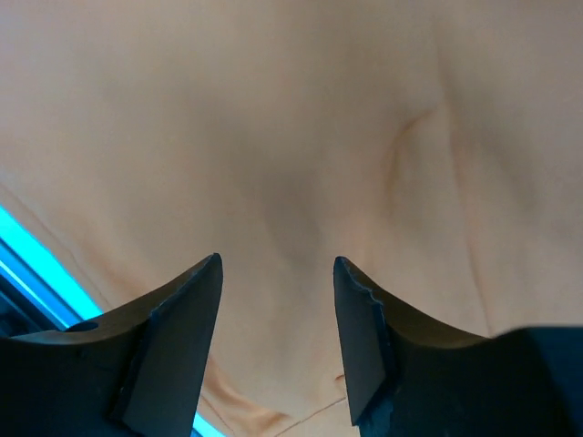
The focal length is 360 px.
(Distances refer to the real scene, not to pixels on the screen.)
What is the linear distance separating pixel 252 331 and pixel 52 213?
0.490 ft

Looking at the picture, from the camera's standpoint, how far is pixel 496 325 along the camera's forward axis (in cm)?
20.4

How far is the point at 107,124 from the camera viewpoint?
0.185 metres

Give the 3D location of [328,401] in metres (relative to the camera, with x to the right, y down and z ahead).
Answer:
(0.025, 0.121, 0.241)

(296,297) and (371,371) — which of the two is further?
(296,297)

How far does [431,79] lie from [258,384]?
0.701 feet

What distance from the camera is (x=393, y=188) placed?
174 mm

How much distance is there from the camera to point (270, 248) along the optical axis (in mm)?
206

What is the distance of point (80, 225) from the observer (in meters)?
0.224

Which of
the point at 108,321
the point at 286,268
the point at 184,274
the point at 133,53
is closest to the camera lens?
the point at 108,321

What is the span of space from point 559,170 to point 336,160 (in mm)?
99

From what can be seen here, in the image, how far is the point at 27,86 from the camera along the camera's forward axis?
183 millimetres

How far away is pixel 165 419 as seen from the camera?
0.283 feet

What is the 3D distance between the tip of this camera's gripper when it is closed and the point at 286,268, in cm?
6.2

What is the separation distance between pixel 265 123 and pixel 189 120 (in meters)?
0.038

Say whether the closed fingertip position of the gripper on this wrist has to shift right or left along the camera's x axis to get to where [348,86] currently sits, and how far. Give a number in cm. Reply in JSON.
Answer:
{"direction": "right", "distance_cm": 3.1}

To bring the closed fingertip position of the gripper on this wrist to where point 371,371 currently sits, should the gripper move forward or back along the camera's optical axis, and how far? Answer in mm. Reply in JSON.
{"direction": "back", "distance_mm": 62}

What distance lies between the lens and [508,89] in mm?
144

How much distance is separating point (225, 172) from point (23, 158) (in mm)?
125

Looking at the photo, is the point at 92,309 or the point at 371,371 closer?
the point at 371,371

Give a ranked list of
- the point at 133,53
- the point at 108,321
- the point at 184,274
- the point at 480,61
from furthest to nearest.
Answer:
the point at 133,53, the point at 480,61, the point at 184,274, the point at 108,321

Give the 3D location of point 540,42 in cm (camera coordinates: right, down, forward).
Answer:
(9.5, -7.0, 13.5)

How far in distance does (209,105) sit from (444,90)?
10.6 centimetres

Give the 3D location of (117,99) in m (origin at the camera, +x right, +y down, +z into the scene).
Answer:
(-0.087, -0.062, 0.177)

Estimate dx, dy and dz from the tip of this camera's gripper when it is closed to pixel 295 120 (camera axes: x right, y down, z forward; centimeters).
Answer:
(0.8, -6.5, 1.7)

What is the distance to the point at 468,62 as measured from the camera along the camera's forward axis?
142 millimetres

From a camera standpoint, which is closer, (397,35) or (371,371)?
(371,371)
